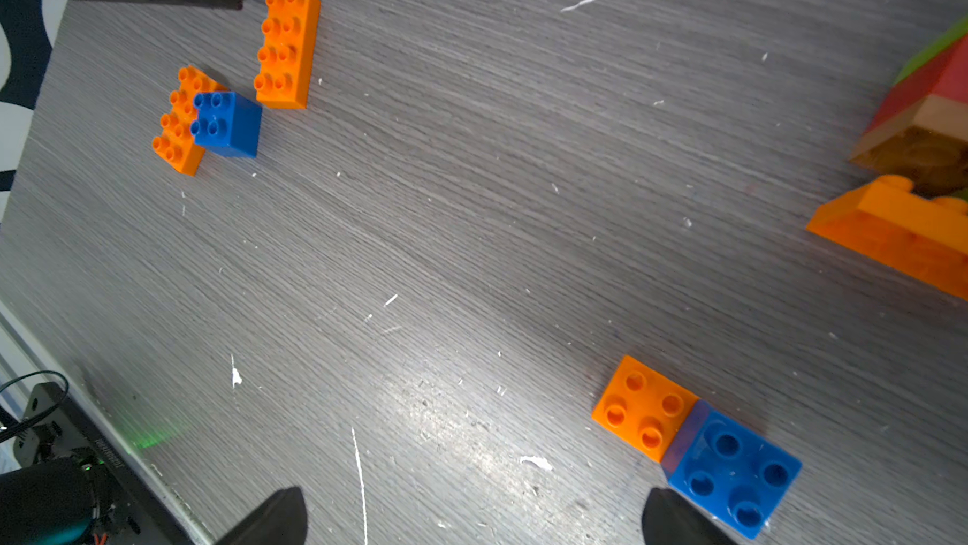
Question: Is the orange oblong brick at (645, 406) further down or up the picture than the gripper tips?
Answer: up

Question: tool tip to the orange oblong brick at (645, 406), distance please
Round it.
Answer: roughly 9 centimetres

